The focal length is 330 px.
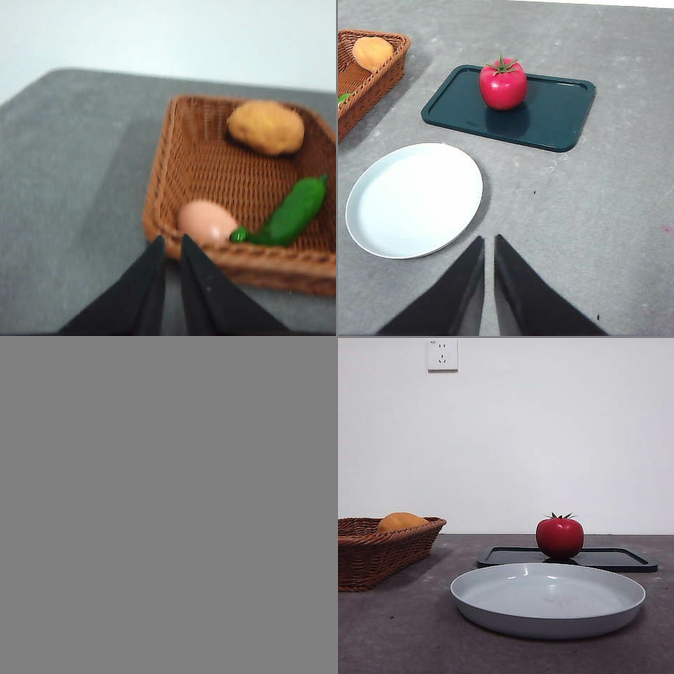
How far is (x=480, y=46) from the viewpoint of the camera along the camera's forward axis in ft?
2.264

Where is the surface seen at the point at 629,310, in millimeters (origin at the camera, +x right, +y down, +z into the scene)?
(123, 143, 340)

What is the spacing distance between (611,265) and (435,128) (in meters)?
0.335

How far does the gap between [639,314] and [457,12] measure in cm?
73.9

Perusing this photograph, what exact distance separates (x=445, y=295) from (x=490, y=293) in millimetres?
298

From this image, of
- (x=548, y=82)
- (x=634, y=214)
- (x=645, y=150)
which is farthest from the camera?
(x=548, y=82)

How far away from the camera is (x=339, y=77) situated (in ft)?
2.138

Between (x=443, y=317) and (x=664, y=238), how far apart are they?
0.371 metres

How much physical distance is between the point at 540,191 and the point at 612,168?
104 mm

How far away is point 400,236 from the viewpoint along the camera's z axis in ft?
1.349

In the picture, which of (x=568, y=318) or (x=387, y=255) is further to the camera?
(x=387, y=255)

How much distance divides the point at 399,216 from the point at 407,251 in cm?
5.7

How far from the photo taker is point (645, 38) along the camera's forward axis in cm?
64.5

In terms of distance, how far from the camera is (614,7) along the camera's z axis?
731mm

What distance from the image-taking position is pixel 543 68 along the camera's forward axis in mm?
617

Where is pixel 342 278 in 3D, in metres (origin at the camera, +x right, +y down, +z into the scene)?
(-0.195, 0.132, 0.385)

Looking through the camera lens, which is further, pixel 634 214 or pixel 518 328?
pixel 634 214

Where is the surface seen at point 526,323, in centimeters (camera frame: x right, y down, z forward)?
(0.4, 3.3, 7.0)

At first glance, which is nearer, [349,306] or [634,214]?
[349,306]

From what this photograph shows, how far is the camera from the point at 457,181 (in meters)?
0.456

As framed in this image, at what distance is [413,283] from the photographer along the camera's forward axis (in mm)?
374

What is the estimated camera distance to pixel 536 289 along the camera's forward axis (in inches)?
3.30

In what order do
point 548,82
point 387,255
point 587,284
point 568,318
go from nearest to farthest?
1. point 568,318
2. point 587,284
3. point 387,255
4. point 548,82
